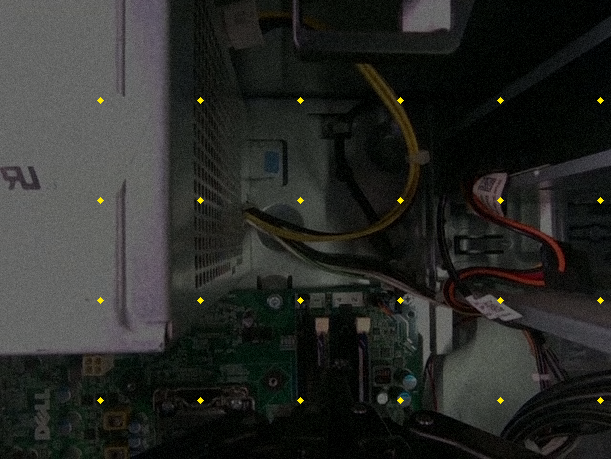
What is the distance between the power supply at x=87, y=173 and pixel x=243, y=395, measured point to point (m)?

0.169

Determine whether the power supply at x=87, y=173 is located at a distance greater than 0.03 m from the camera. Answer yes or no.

Yes

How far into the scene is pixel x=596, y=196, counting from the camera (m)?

0.193

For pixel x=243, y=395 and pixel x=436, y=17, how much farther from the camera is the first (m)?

0.131

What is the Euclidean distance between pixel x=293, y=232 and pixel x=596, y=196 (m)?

0.158

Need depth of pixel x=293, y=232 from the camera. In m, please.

0.181

